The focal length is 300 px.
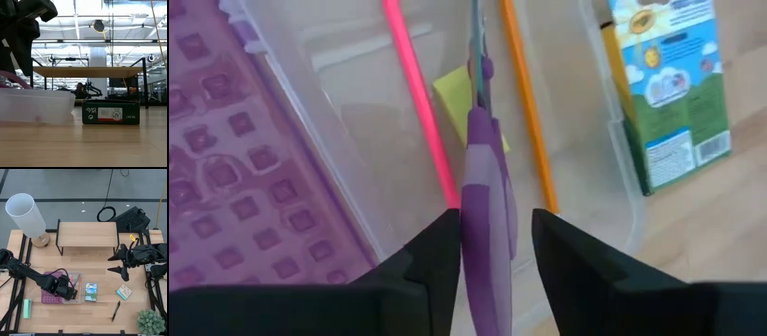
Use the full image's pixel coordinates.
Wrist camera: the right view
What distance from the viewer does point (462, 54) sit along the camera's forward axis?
0.157 metres

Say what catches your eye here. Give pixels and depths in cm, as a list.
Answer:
- purple scissors (485,177): 11.0 cm
- pink pencil (418,98): 14.7 cm

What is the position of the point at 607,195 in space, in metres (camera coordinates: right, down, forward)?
(0.091, 0.016, 0.201)

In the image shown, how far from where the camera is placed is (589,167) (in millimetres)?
193

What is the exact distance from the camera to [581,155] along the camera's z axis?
190 mm

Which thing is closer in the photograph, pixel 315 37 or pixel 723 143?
pixel 315 37

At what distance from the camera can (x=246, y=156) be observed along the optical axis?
0.133 m

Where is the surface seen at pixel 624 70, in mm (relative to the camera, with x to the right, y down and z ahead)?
(81, -53, 159)

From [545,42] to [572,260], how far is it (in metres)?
0.138

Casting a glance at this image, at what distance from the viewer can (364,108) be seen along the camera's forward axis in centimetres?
14.6

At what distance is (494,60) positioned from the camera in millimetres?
163

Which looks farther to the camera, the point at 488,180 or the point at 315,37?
the point at 315,37

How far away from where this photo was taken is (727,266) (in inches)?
9.85

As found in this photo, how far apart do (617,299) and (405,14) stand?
0.482 feet

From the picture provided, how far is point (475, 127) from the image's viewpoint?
0.121 meters

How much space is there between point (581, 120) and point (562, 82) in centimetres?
2.6

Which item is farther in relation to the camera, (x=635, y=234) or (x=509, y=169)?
(x=635, y=234)

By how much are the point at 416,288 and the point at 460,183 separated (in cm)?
11.1
